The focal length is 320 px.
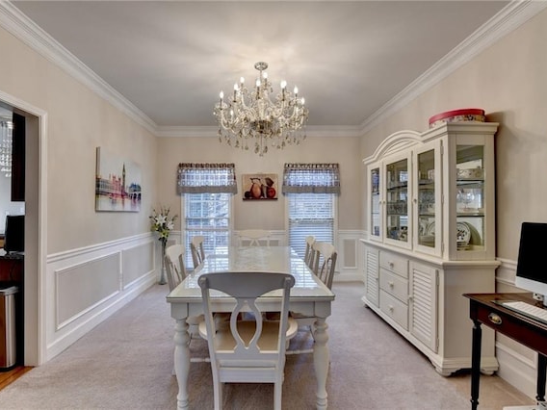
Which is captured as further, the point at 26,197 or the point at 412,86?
the point at 412,86

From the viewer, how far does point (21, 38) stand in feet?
7.70

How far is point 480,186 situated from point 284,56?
200 centimetres

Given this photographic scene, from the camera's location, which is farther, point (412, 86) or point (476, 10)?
point (412, 86)

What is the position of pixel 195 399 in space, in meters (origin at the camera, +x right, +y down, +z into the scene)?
(-0.52, 1.30, 2.08)

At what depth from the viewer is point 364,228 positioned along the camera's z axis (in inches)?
217

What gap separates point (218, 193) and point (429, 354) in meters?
3.89

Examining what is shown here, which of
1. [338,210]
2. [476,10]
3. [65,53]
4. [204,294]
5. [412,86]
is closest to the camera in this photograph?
[204,294]

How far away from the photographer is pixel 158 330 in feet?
10.6

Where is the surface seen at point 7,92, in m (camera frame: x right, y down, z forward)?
(-1.93, -0.81, 2.21)

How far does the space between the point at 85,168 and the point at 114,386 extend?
6.91ft

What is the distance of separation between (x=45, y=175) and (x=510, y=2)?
12.3 feet

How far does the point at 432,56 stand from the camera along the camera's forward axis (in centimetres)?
300

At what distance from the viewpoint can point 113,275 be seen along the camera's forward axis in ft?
12.5

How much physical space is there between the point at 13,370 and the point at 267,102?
308 cm

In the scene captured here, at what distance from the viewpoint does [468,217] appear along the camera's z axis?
259cm

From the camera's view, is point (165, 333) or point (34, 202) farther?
point (165, 333)

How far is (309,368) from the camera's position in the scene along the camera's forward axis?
99.1 inches

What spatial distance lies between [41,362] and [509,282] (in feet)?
12.2

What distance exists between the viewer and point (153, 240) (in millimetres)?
5296

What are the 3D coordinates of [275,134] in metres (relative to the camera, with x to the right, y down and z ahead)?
(0.02, -0.69, 3.07)

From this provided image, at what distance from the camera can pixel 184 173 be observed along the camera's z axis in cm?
543

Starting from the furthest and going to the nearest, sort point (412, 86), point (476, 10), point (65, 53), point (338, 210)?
point (338, 210) > point (412, 86) > point (65, 53) > point (476, 10)
